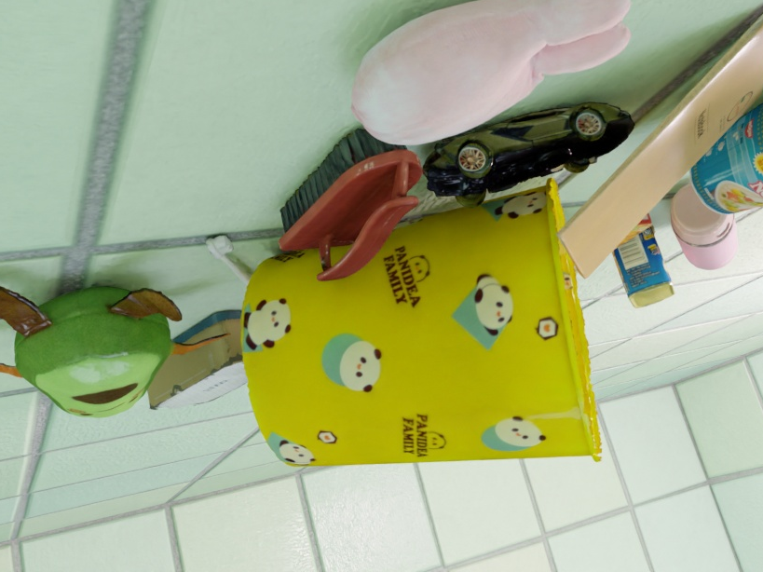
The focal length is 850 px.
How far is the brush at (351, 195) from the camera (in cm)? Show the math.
Edge pixels: (417, 158), (317, 279)
Actual size parallel to the image plane ≈ 11.0 cm
Size in pixels = √((417 − 317)² + (279 − 158)²) = 157 px
Depth = focal length × actual size ÷ size in pixels = 850 × 11.0 ÷ 157 = 59.6 cm
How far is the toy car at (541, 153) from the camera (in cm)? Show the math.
Edge pixels: (427, 183), (632, 118)
Actual size parallel to the image plane ≈ 15.7 cm
Size in pixels = √((632 − 427)² + (183 − 118)²) = 215 px
Depth = focal length × actual size ÷ size in pixels = 850 × 15.7 ÷ 215 = 62.1 cm
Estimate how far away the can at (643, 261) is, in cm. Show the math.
Edge pixels: (640, 221), (665, 299)
Actual size parallel to the image plane ≈ 9.5 cm
Size in pixels = √((665 − 640)² + (299 − 221)²) = 82 px
Depth = focal length × actual size ÷ size in pixels = 850 × 9.5 ÷ 82 = 98.5 cm
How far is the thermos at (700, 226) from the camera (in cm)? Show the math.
Edge pixels: (693, 185), (693, 265)
Actual size parallel to the image plane ≈ 8.9 cm
Size in pixels = 265 − 185 = 80 px
Depth = focal length × actual size ÷ size in pixels = 850 × 8.9 ÷ 80 = 94.6 cm
